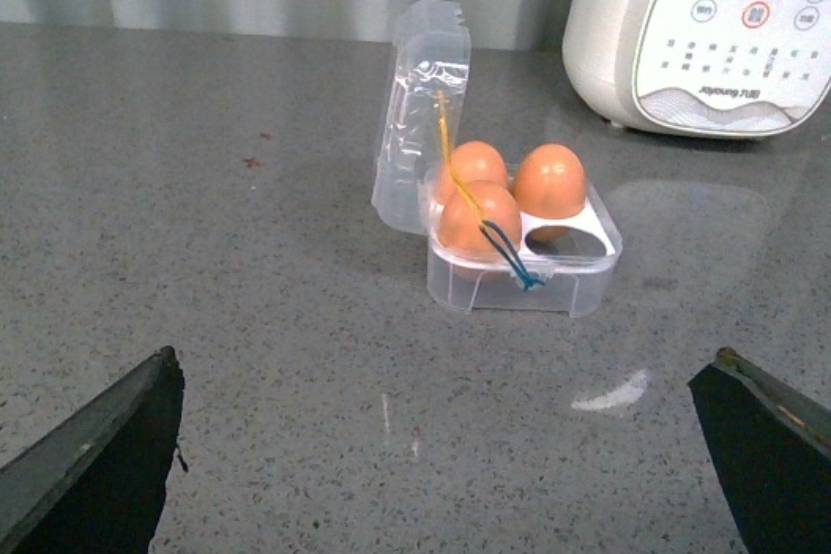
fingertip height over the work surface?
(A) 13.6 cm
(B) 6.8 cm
A
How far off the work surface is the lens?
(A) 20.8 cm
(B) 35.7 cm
A
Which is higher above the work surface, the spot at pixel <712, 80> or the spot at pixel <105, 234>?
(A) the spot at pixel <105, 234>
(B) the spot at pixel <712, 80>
B
